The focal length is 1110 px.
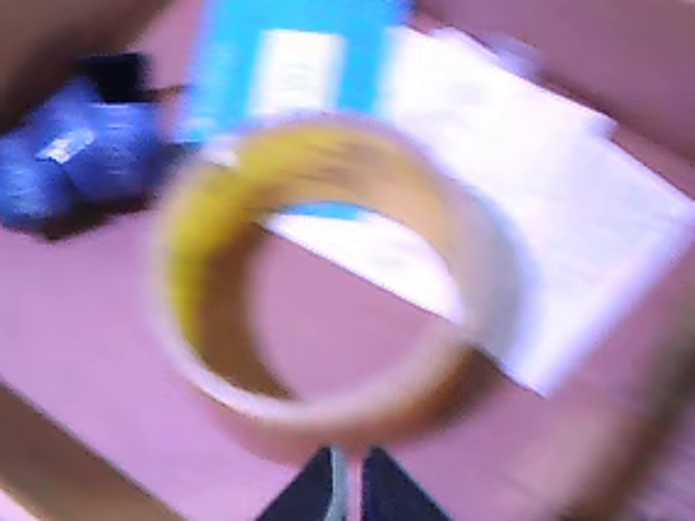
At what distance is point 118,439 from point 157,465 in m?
0.014

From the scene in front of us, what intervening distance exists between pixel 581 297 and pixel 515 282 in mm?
19

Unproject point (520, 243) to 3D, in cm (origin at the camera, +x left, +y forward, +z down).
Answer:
(-5.2, 33.3, -0.5)

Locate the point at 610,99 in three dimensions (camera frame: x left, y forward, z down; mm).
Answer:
(-81, 343, -50)

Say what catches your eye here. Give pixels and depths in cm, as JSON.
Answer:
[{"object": "blue-and-white paper", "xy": [297, 64], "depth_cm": 36.1}, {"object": "tape roll", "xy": [329, 284], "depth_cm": 33.0}]

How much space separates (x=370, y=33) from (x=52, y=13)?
0.333ft

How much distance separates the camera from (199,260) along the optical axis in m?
0.314

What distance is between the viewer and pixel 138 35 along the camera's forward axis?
0.370 metres

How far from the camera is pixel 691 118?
12.88 inches

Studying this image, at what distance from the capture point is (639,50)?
31.7 cm

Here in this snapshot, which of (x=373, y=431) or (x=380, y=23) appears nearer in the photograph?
(x=373, y=431)

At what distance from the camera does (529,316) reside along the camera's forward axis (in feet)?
1.060

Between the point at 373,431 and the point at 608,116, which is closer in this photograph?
the point at 373,431

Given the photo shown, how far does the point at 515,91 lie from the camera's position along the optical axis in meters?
0.356

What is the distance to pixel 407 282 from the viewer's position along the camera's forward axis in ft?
1.078

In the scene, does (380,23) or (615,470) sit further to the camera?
(380,23)

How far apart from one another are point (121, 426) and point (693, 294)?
166 mm

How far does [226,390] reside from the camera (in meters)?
0.269
